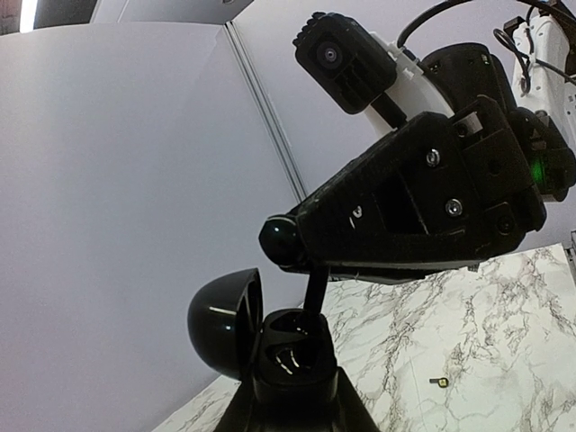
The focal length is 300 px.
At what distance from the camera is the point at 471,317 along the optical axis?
18.19 inches

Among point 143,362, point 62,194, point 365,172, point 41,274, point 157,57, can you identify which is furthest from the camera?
point 157,57

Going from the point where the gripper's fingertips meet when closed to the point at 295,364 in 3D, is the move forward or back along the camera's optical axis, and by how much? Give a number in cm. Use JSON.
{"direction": "back", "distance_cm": 2.5}

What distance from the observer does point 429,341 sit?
1.517 feet

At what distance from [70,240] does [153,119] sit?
35.2 cm

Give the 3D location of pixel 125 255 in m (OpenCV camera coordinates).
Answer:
(-0.349, 0.069, 0.564)

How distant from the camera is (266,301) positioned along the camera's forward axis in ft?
2.62

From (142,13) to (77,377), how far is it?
2.17 m

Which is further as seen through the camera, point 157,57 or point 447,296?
point 157,57

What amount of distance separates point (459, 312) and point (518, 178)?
48.4 cm

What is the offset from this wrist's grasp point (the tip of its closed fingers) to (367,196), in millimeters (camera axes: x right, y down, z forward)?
(23, -61, 3)

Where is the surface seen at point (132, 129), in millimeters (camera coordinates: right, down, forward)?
(-375, -217, 620)

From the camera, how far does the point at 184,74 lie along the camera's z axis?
746 mm

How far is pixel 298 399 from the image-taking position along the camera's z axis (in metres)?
0.06

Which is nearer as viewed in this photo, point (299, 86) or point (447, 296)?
point (447, 296)

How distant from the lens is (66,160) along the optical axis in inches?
19.65

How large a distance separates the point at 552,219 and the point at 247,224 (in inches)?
30.71

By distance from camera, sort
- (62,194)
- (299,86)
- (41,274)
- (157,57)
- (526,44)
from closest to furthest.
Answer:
1. (526,44)
2. (41,274)
3. (62,194)
4. (157,57)
5. (299,86)

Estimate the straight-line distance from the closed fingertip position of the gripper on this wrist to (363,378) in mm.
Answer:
427

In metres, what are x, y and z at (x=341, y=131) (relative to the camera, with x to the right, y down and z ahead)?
(0.133, -0.251, 0.814)

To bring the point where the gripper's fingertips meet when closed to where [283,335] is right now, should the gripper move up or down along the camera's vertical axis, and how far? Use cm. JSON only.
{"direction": "up", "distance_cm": 2.2}

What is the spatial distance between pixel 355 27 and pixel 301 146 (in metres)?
0.80

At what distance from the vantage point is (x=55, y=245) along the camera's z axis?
0.46 metres

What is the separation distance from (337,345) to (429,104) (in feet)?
1.78

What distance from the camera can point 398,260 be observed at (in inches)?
3.69

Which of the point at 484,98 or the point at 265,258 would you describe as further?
the point at 265,258

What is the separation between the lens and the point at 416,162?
113 mm
